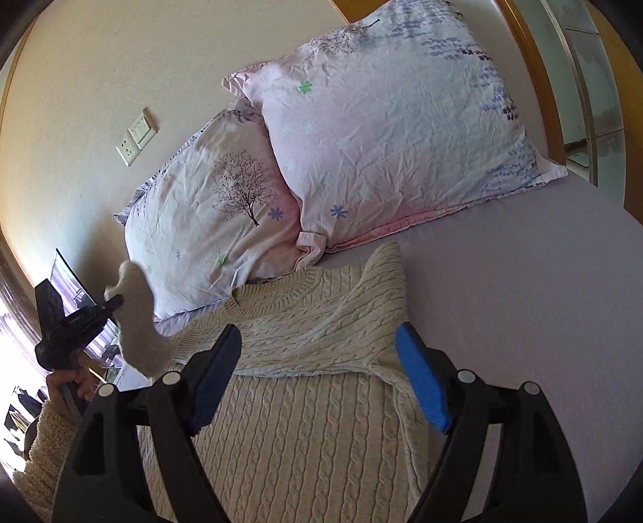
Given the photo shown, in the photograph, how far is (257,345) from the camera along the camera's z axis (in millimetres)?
324

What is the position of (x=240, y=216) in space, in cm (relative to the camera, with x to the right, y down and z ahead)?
(-14.5, -8.1, 42.9)

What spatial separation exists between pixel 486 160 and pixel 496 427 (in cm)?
32.1

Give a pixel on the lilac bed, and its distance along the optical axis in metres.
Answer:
(524, 283), 0.184 metres

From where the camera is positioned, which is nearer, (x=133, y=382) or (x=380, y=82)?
(x=380, y=82)

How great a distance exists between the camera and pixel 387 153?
0.991 ft

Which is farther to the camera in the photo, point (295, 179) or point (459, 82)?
point (295, 179)

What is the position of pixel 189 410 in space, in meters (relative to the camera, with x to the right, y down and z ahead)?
(-0.041, 0.046, 0.060)

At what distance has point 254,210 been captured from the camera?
0.424 metres

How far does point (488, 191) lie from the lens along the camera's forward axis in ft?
0.991

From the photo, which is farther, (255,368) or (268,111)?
(268,111)

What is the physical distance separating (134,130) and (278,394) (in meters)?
0.711

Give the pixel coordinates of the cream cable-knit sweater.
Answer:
(304, 426)

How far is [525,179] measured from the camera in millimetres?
273

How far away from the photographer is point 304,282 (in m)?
0.392

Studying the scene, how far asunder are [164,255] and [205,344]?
230 mm

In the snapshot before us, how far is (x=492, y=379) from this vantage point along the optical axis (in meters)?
0.143

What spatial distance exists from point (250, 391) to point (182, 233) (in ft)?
1.128

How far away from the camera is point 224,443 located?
210mm
